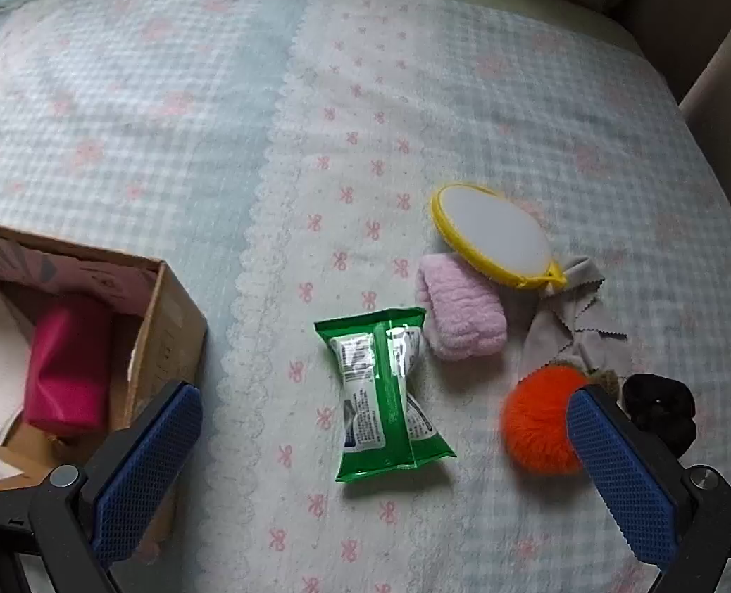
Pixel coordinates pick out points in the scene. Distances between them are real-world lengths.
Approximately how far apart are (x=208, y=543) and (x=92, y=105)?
17.58 inches

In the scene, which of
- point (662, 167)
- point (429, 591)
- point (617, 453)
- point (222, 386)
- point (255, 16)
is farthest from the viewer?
point (255, 16)

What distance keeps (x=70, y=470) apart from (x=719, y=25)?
92.0 centimetres

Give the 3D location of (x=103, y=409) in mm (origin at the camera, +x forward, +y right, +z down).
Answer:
(261, -186, 83)

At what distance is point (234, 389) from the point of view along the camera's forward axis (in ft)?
0.976

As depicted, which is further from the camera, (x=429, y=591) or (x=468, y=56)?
(x=468, y=56)

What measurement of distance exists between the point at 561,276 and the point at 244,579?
319 mm

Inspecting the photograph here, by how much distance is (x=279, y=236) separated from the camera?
344 millimetres

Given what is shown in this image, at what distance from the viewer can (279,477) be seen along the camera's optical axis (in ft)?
0.903

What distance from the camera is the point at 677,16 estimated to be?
1.586ft

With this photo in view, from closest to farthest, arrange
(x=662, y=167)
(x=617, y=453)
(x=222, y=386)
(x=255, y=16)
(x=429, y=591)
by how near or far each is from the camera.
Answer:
(x=617, y=453) → (x=429, y=591) → (x=222, y=386) → (x=662, y=167) → (x=255, y=16)

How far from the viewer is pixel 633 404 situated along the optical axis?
28.5cm

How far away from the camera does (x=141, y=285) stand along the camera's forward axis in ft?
0.811

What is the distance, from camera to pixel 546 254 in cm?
32.2

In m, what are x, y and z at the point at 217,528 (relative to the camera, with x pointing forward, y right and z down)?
(0.256, -0.102, 0.161)

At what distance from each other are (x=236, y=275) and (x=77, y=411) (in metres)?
0.162

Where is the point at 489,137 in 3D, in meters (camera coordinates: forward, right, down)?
(0.392, 0.121, -0.155)

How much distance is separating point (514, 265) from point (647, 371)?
16.3cm

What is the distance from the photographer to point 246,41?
0.430m

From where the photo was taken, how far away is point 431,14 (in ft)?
1.524

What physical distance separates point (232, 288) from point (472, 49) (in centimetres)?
38.8

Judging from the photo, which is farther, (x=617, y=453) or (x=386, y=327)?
(x=386, y=327)

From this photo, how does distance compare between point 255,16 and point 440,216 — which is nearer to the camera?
point 440,216
